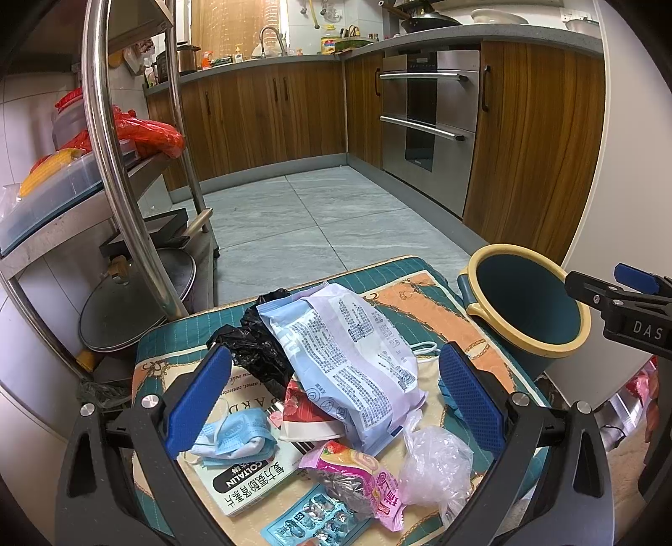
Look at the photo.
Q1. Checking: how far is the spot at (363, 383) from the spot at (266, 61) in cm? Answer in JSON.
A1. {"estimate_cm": 161.6}

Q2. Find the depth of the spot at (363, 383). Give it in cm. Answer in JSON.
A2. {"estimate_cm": 20.7}

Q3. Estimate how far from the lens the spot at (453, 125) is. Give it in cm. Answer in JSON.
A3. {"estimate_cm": 69.2}

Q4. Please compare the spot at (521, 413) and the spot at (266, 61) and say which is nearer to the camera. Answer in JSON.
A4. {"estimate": "spot at (521, 413)"}

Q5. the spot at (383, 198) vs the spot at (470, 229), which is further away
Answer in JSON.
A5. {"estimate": "spot at (383, 198)"}

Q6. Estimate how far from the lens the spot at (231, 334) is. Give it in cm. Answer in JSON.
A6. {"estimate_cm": 23.9}

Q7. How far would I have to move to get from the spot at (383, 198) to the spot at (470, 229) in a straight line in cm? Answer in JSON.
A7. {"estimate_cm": 53.5}

